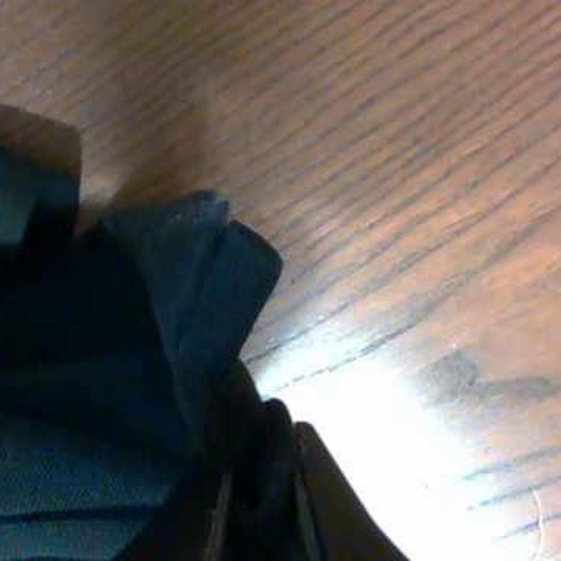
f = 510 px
* **the fabric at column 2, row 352 axial distance ahead of gripper:** 0.054 metres
* **the fabric side-to-side offset from the jaws:** 0.077 metres to the left
